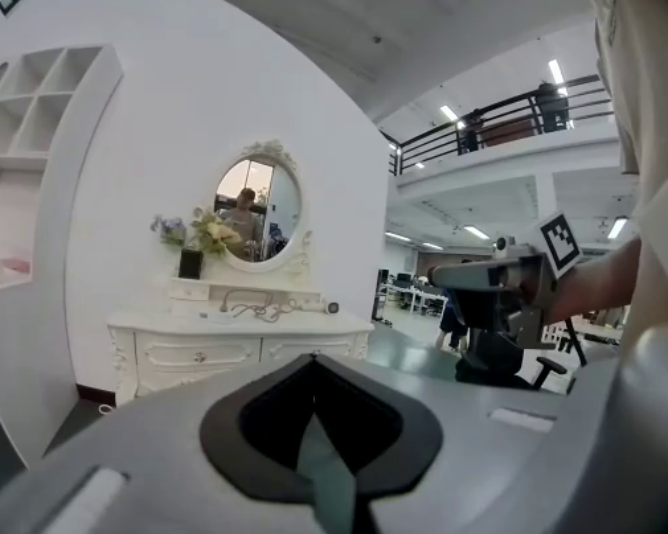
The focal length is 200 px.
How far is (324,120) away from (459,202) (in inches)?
158.51

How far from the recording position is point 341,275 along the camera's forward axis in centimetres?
132.8

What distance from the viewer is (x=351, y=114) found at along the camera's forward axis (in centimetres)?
128.1

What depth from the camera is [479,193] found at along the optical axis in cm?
325.9

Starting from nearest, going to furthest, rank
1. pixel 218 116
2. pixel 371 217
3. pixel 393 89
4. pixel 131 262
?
pixel 131 262
pixel 218 116
pixel 371 217
pixel 393 89

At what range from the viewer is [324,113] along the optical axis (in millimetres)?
1144

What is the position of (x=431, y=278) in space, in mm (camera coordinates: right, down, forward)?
(118, 14, 231)

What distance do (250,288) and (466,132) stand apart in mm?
4176

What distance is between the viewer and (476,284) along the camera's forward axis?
20.1 cm

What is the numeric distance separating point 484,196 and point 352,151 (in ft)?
11.352

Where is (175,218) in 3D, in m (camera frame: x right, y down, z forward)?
(-0.718, -0.217, 0.729)

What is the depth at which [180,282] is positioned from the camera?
27.53 inches

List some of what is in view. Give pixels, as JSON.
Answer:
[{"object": "oval mirror", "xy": [258, 208]}]

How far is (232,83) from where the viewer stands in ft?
2.604

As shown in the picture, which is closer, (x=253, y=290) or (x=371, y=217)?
(x=253, y=290)

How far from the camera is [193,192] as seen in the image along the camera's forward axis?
77.9 centimetres

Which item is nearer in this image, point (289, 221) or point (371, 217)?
point (289, 221)

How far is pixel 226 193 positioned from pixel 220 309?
0.629 meters
